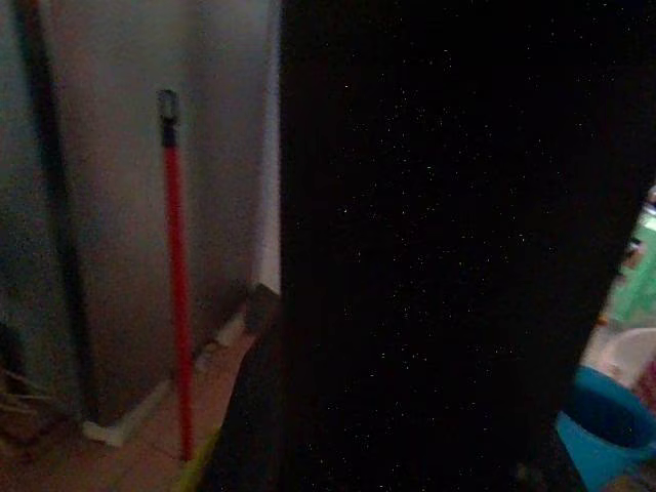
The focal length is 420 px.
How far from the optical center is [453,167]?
0.05 m

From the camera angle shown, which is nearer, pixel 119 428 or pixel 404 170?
pixel 404 170

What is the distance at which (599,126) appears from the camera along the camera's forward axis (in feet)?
0.15

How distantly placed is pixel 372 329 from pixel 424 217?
0.02 metres

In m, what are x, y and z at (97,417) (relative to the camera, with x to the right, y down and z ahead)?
(-0.487, 0.370, 0.857)

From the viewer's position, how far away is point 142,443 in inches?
37.39

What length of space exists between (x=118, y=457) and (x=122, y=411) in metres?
0.11

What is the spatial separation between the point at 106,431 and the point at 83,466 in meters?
0.09

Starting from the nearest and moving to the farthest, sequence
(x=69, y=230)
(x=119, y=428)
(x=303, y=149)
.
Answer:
(x=303, y=149)
(x=69, y=230)
(x=119, y=428)

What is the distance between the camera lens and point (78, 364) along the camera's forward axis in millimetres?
816

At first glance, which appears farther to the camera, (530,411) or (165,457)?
(165,457)

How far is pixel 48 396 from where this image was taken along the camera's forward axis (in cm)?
88.9

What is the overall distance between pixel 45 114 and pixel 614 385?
1.32m

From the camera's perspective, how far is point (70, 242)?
69.3 cm

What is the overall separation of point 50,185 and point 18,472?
652 millimetres

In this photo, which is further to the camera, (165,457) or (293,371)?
(165,457)

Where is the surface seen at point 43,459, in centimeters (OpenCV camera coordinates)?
(-62.4, 47.6, 89.1)

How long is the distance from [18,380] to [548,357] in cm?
113.1

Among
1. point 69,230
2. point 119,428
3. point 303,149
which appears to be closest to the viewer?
point 303,149

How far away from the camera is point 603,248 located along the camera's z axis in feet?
0.16

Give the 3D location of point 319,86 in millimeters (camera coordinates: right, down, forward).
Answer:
(-1, -17, 45)

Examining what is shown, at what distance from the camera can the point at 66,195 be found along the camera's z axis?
65.1 cm

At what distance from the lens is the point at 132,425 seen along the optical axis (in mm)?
950
